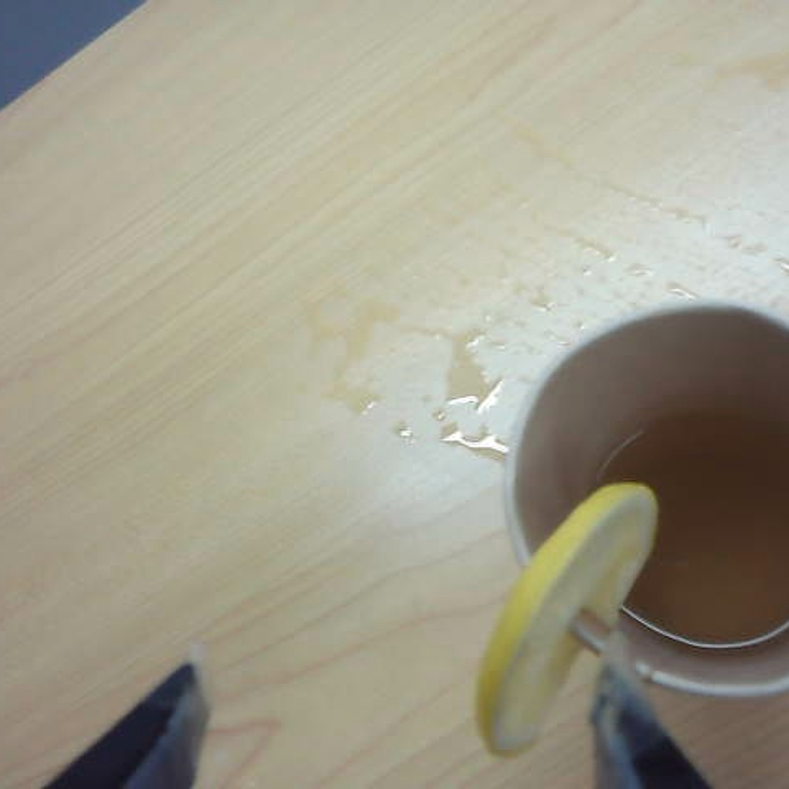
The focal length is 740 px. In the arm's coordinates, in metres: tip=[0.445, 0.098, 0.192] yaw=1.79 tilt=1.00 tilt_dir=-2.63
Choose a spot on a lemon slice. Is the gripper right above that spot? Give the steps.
Lemon slice: at (564, 633)
Spot straight below the gripper: (482, 706)
Error right in the image ≈ 0.009 m
Error up in the image ≈ 0.012 m
Image right, in the arm's axes = (cos(yaw), sin(yaw)) = (cos(1.79), sin(1.79)) = (-0.217, 0.976)
Image up, in the arm's axes = (-sin(yaw), cos(yaw)) = (-0.976, -0.217)
Move = error right · image right + error up · image up = 0.009 · (-0.217, 0.976) + 0.012 · (-0.976, -0.217) = (-0.014, 0.006) m
Target = tip + move = (0.445, 0.098) + (-0.014, 0.006) = (0.431, 0.104) m
Distance to move = √((-0.014)² + 0.006²) = 0.015 m
Lined up (within 0.02 m)? 0.015 < 0.02, so yes
